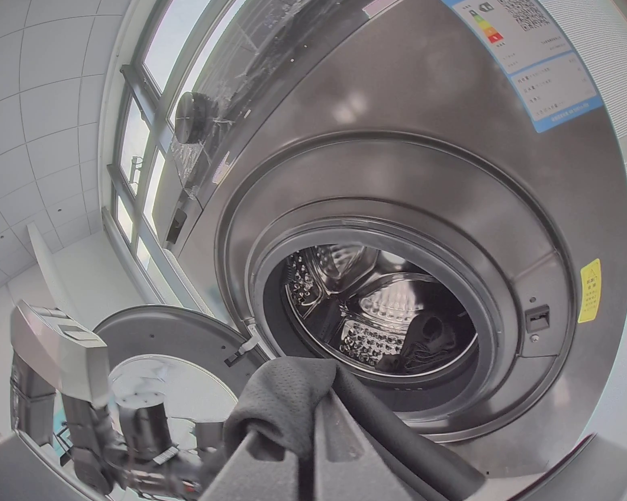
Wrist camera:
The spot at pixel (309, 197) has a depth from the camera of 7.5 inches.
The range from the camera to the spot at pixel (389, 263) is 18.6 inches.
The distance between the camera and the spot at pixel (395, 246) comes out to 6.3 inches.
The depth of the spot at pixel (359, 331) is 22.0 inches.
Relative to the camera, the spot at pixel (310, 334) sits at a depth of 15.3 inches.
The depth of the spot at pixel (253, 97) is 6.1 inches.
A straight line from the spot at pixel (309, 197) to the spot at pixel (414, 424) would be 14.4 inches long.
